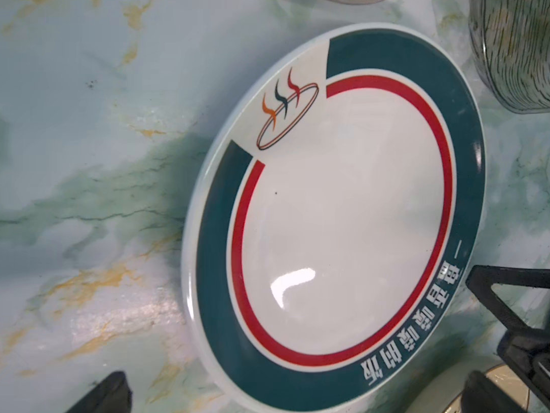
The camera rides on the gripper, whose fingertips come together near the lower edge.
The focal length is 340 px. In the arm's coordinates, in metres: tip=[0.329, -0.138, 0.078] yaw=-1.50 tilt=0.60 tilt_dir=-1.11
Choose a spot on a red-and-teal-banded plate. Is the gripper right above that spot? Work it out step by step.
Red-and-teal-banded plate: pixel (335, 210)
Going straight down, the gripper lands at: (218, 299)
Offset right in the picture ≈ 0.067 m
Offset up in the picture ≈ 0.023 m
Picture right, in the arm's axes = (cos(yaw), sin(yaw)) = (cos(-1.50), sin(-1.50)) = (0.071, -0.997)
Picture up, in the arm's axes = (-sin(yaw), cos(yaw)) = (0.997, 0.071)
Move = offset right * picture right + offset up * picture up = 0.067 * (0.071, -0.997) + 0.023 * (0.997, 0.071) = (0.028, -0.065) m
Target = tip + move = (0.329, -0.138) + (0.028, -0.065) = (0.357, -0.203) m
Length of the move = sqrt(0.028^2 + (-0.065)^2) = 0.071 m
Lined up (within 0.02 m)? 0.071 >= 0.02, so no
